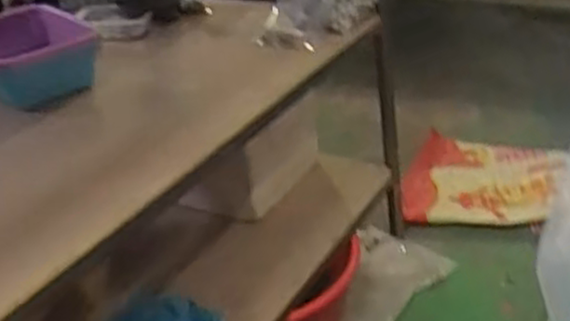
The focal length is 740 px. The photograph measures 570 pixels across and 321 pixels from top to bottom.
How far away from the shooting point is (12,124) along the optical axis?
1.24 m

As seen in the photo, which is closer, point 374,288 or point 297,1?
point 297,1

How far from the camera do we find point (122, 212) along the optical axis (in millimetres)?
935

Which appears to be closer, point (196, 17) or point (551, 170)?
point (196, 17)

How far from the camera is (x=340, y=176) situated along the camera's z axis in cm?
169.2

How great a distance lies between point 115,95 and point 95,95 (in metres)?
0.04

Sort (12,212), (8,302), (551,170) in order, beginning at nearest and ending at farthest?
(8,302) < (12,212) < (551,170)

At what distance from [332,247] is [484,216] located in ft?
1.58

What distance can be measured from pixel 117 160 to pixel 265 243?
51.7 cm

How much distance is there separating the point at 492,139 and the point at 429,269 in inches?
27.90

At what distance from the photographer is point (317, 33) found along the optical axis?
1406 mm

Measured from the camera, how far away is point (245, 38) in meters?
1.48

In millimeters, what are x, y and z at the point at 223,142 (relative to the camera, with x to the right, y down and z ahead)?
(-88, -26, 1074)

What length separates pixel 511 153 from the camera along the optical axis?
198.9 centimetres

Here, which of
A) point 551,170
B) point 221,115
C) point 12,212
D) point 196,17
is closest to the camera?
point 12,212

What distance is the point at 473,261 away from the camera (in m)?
1.71

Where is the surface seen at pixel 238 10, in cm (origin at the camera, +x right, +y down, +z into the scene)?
(-9.5, -31.2, 153.6)

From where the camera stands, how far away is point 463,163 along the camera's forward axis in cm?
199.6

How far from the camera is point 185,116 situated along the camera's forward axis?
1.18 metres

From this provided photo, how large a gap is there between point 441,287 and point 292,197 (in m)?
0.38

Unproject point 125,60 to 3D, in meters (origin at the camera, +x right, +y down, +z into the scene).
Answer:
(-0.313, -0.197, 1.472)

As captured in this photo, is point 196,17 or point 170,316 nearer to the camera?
point 170,316

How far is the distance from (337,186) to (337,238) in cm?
17.7
